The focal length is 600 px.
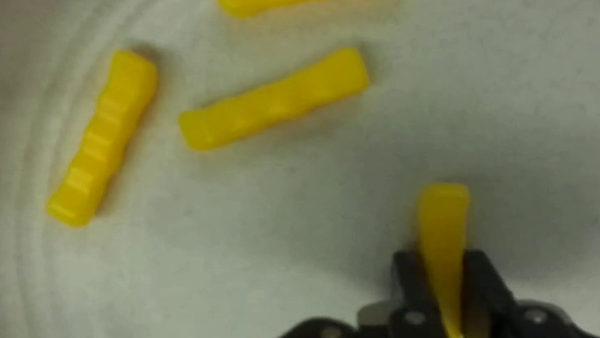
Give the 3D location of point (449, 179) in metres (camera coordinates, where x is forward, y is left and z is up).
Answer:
(0.167, -0.042, -0.003)

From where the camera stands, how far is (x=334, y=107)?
16.9cm

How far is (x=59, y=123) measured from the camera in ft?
0.58

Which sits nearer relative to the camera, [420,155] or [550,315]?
[550,315]

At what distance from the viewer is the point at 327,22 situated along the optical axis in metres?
0.17

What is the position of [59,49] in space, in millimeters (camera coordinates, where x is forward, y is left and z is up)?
(170, 65, 32)

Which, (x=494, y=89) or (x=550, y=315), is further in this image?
(x=494, y=89)

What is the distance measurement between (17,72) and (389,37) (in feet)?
0.33

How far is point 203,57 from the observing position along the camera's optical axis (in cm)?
17.3

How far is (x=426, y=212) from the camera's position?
6.50 inches

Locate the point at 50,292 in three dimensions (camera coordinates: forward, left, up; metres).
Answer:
(0.185, 0.076, -0.038)

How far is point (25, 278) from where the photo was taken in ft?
0.60

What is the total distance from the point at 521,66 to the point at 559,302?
0.222ft

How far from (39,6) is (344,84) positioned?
0.08 meters

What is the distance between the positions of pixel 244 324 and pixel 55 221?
0.07 m

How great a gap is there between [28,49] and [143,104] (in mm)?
32

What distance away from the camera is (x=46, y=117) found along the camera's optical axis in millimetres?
175

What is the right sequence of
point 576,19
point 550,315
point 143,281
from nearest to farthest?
1. point 550,315
2. point 576,19
3. point 143,281

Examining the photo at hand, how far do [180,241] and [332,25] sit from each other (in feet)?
0.25

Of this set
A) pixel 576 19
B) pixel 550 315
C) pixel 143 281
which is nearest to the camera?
pixel 550 315

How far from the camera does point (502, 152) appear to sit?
0.538 ft

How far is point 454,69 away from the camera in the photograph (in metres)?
0.16

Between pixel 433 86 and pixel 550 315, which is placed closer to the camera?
pixel 550 315
